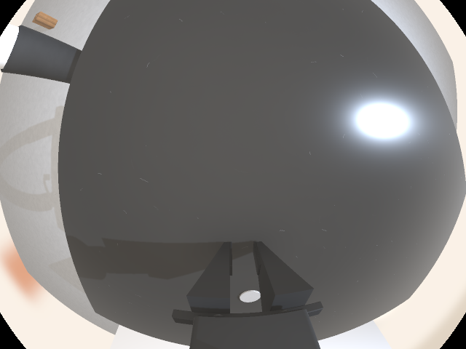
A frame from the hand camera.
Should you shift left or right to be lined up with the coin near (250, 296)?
Right.
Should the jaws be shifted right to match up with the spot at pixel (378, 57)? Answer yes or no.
Yes.
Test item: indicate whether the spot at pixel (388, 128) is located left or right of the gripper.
Right.
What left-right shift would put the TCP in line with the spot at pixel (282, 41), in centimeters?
3.0 centimeters right.
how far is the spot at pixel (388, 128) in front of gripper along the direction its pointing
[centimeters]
~1.0 centimeters.
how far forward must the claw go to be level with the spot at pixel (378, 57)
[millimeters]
~11 millimeters.
